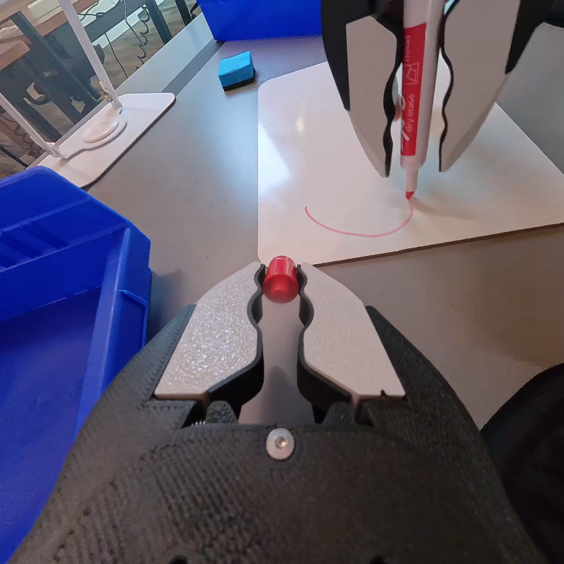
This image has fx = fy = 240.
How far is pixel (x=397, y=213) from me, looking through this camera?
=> 19.0 centimetres.
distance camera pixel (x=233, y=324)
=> 8.6 centimetres.
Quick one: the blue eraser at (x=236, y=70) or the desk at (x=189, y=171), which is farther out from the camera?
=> The blue eraser.
